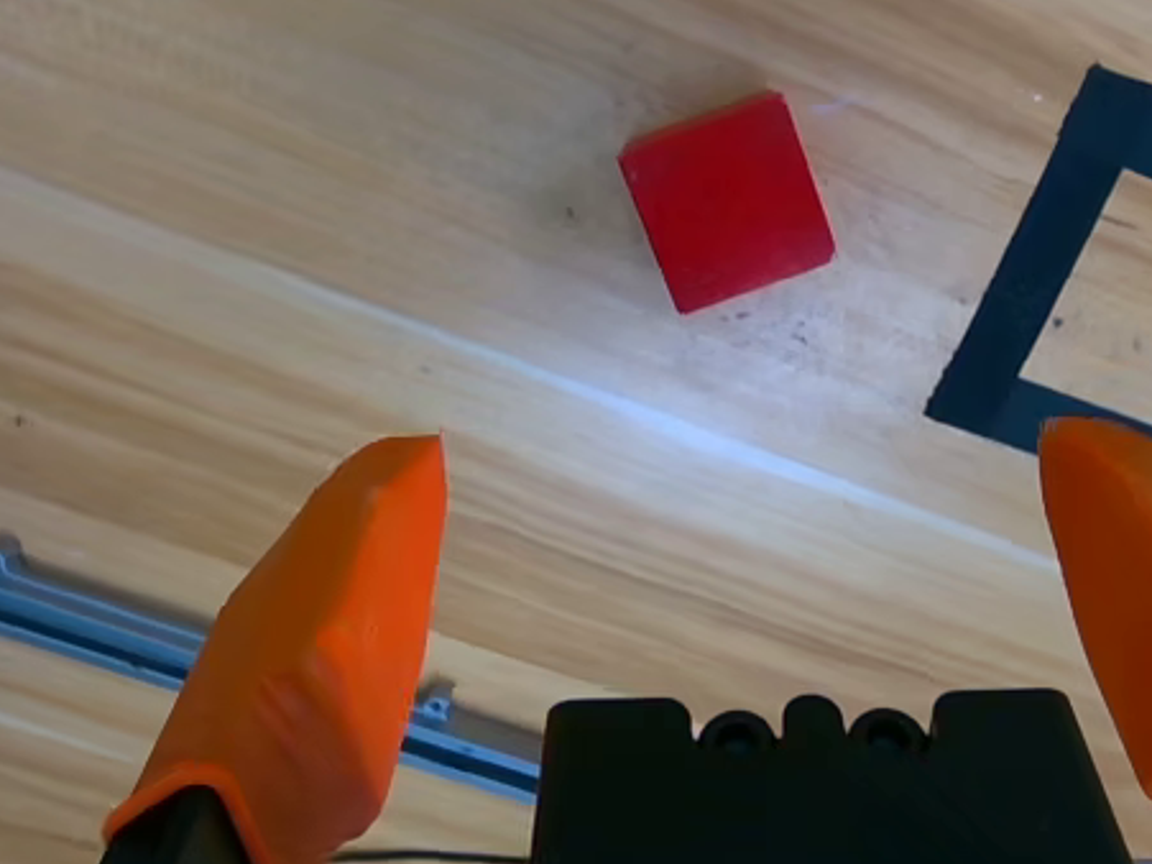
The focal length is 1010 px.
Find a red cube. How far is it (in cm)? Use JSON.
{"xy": [724, 200], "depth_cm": 23.1}
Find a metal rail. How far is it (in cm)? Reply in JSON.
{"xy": [24, 581], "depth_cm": 29.8}
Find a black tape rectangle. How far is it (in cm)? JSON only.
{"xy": [1038, 246], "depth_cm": 27.5}
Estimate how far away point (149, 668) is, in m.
0.29
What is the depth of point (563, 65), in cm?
25.9
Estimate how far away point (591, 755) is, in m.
0.07
